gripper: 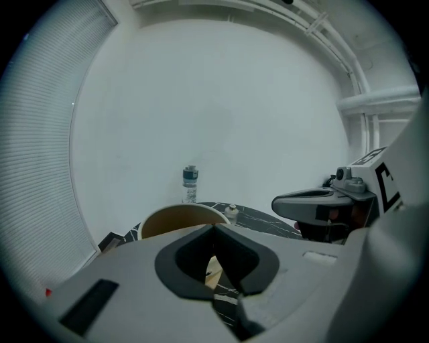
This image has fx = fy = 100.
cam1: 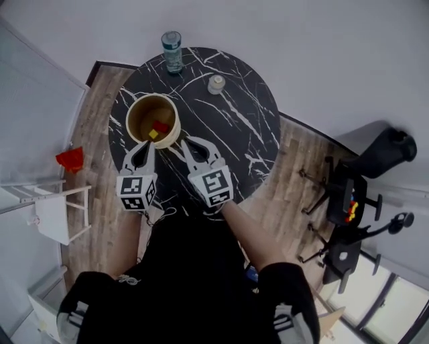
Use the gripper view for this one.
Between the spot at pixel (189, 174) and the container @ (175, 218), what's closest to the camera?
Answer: Looks like the container @ (175, 218).
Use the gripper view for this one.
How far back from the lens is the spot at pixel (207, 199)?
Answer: The depth is 764 mm.
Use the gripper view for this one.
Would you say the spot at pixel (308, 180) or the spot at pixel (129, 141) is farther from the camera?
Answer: My answer is the spot at pixel (308, 180).
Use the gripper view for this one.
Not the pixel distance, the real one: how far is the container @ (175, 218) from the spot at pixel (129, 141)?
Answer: It comes to 763 mm.
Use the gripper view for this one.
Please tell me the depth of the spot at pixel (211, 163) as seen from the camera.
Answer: Estimated at 725 mm.
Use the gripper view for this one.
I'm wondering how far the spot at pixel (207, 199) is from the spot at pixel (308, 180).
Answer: About 1034 mm, straight-line.
